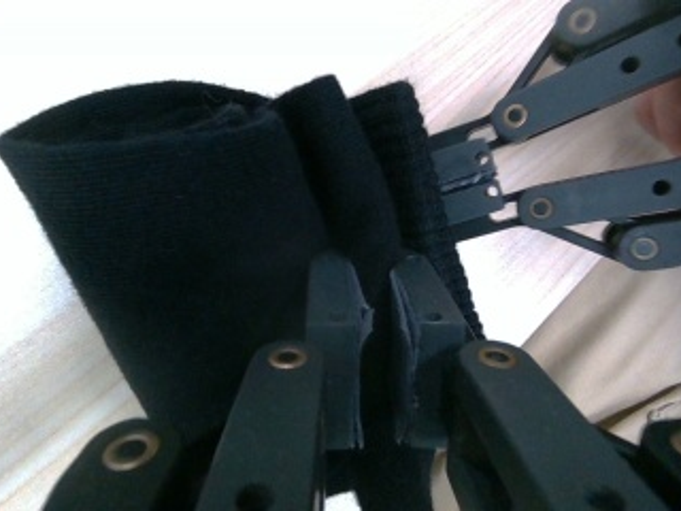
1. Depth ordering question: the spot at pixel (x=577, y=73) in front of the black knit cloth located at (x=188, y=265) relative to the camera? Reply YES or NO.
NO
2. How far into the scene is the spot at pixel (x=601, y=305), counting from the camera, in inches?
11.6 in
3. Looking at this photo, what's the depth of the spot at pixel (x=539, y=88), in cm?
10.8 cm
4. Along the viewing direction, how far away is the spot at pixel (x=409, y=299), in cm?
8.2 cm
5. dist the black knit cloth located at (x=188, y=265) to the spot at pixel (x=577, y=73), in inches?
3.7 in
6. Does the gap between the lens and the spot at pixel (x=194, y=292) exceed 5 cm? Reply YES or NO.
YES
